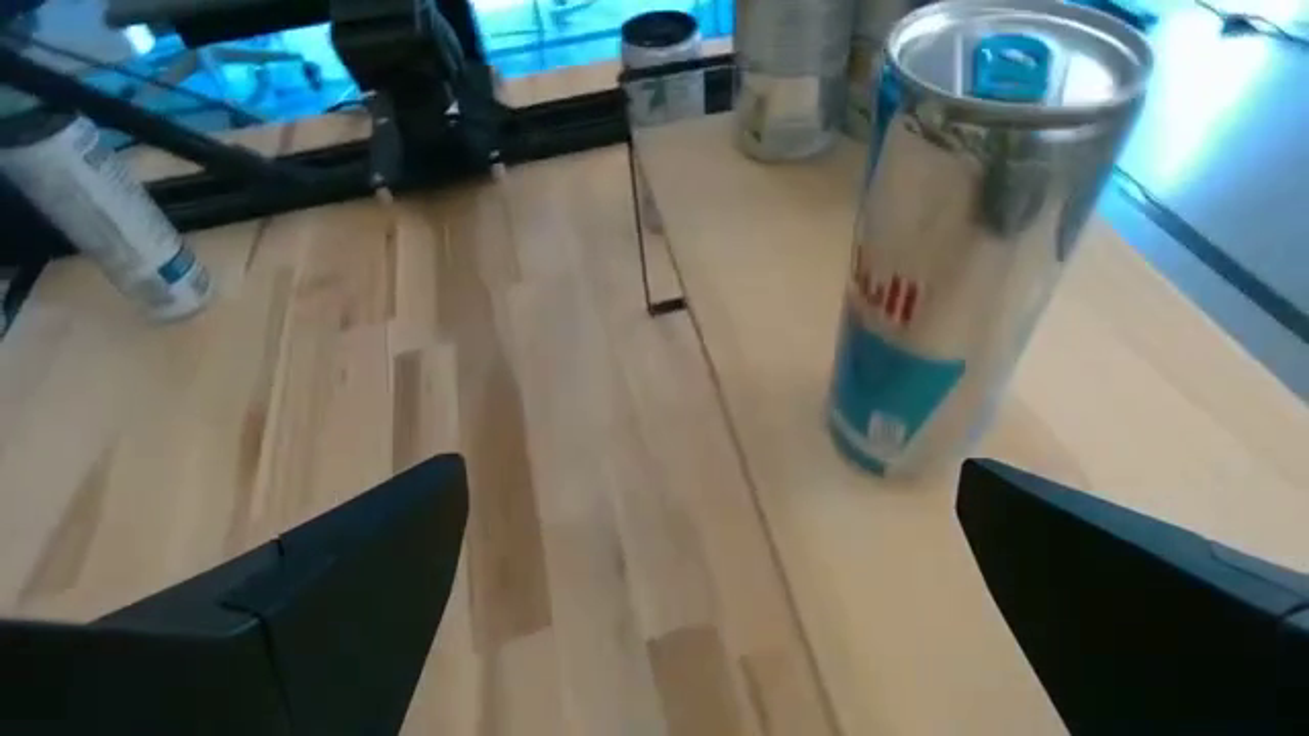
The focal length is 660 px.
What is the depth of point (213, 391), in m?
0.475
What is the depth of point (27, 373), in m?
0.501
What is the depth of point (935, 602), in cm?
19.7
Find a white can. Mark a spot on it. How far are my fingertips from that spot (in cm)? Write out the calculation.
Where the fingertips would meet: pixel (732, 480), depth ~ 10.9 cm
White can: pixel (70, 174), depth ~ 42.7 cm
Ahead = object depth - fingertip depth = 42.7 - 10.9 = 31.8 cm
Right of the fingertips ~ -40.0 cm
Down from the fingertips ~ -14.4 cm
Distance = sqrt(ahead**2 + right**2 + down**2) = sqrt(31.8**2 + (-40.0)**2 + (-14.4)**2) = 53.1 cm
